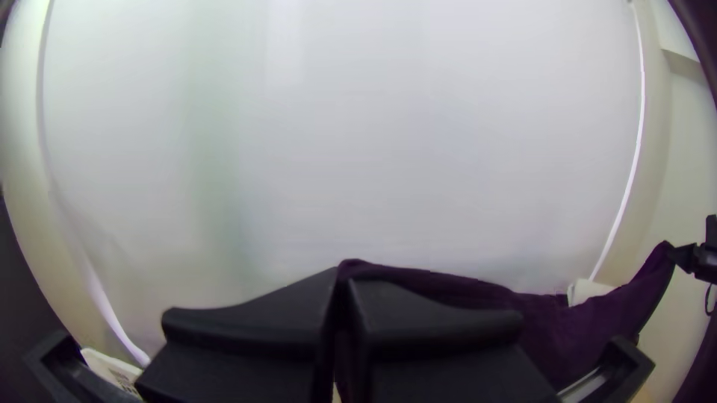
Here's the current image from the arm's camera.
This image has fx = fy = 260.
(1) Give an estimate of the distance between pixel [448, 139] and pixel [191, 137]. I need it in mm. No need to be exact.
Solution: 458 millimetres
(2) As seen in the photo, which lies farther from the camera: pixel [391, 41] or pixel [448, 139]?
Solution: Pixel [448, 139]
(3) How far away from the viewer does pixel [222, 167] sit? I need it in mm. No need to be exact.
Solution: 414 millimetres
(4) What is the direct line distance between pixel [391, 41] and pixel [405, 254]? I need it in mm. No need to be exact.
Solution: 419 millimetres
